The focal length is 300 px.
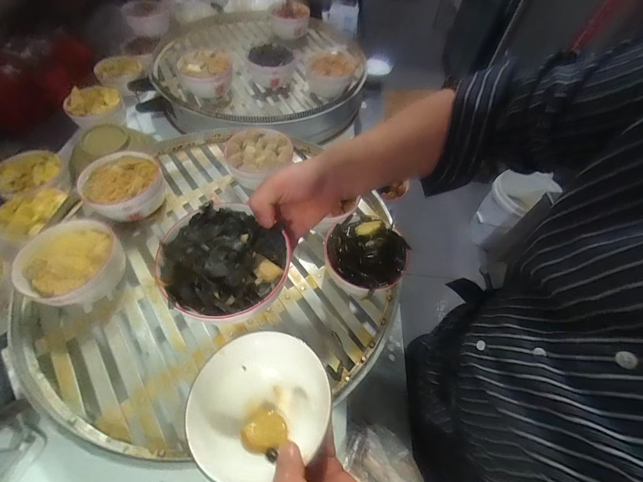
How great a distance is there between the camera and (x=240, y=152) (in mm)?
565

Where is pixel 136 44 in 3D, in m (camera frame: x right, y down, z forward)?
(-0.560, -0.597, 0.910)

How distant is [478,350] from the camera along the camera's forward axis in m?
0.357

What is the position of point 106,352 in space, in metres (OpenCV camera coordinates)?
(-0.306, 0.159, 0.429)

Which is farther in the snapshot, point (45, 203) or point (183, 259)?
point (45, 203)

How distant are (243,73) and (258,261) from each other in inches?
31.24

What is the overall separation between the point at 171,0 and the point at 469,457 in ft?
4.788

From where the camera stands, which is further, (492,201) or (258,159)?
(492,201)

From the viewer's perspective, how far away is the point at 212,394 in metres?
0.314

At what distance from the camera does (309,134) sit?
2.686ft

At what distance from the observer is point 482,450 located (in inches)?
13.59

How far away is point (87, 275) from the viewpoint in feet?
1.383

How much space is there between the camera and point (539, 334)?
0.962 ft

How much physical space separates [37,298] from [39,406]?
13.6cm

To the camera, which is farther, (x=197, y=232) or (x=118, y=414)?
(x=118, y=414)

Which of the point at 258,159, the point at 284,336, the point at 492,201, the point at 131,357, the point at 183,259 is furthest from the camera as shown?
the point at 492,201

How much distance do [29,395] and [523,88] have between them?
68.4cm

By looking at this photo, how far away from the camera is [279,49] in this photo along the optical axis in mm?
795

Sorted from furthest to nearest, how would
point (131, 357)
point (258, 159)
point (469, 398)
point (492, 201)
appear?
point (492, 201) > point (258, 159) > point (131, 357) > point (469, 398)

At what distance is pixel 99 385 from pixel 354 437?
1.199 ft

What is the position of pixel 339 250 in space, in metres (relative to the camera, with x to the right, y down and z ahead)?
(0.027, 0.014, 0.439)

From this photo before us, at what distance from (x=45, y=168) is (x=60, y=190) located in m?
0.072

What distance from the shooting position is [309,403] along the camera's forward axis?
32.9 cm
